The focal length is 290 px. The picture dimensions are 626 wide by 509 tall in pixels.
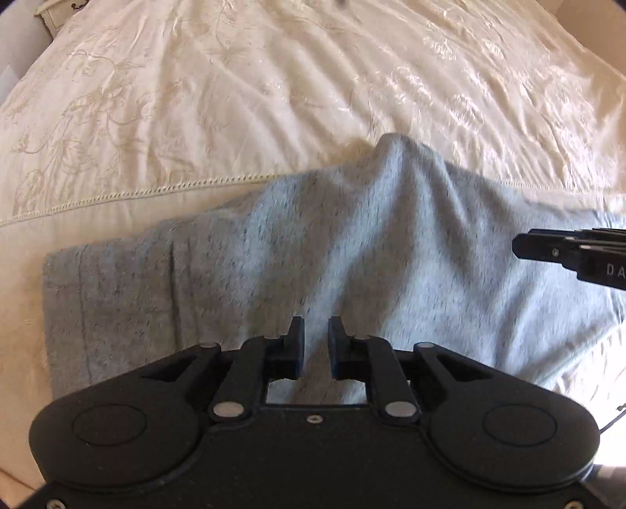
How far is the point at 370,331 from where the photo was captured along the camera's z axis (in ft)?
0.65

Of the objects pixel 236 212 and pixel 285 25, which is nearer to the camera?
pixel 236 212

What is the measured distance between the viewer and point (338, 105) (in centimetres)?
26.2

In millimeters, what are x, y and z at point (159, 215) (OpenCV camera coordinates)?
(-125, -32, 206)

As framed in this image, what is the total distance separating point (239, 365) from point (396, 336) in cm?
15.0

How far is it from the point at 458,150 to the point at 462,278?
0.14 metres

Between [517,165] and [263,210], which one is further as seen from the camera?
[517,165]

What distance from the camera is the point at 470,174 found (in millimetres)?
259

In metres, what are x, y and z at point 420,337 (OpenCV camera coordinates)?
(0.079, 0.062, 0.206)

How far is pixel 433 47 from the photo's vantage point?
334mm

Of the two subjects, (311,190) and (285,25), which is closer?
(311,190)

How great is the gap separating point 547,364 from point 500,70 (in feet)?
1.55

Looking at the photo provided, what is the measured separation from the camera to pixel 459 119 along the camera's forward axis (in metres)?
0.29

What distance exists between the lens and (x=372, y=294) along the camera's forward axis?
0.672 ft

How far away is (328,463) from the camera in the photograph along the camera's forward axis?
0.04m

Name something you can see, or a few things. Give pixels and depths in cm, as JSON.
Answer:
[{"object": "cream embroidered bedspread", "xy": [234, 98], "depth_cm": 24.9}]

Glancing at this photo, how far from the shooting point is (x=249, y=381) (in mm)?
71

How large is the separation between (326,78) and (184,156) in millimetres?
172
